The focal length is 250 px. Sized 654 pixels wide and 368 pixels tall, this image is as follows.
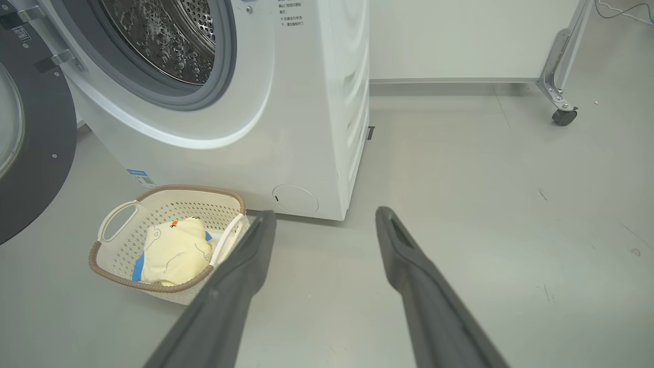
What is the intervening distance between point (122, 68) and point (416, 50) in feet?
2.71

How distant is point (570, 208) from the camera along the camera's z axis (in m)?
0.56

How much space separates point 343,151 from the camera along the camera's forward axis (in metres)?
0.49

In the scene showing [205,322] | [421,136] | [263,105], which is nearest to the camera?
[205,322]

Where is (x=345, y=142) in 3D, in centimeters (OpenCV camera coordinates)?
(3.8, -8.1, 50.8)

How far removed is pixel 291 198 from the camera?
0.56 metres

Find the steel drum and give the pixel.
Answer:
(164, 36)

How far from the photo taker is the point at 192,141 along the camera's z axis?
0.53 meters

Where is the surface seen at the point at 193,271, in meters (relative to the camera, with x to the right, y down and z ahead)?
(-0.246, 0.161, 0.468)

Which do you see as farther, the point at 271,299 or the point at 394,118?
the point at 394,118

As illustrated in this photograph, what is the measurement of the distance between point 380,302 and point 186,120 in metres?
0.51

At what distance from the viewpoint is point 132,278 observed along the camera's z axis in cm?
47.7

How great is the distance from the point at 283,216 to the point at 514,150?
66.1 cm

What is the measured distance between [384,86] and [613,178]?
77.6 cm

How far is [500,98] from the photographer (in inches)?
35.46

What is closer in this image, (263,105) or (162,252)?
(263,105)

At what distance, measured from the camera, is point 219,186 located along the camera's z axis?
600mm

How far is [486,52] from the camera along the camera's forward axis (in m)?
0.82
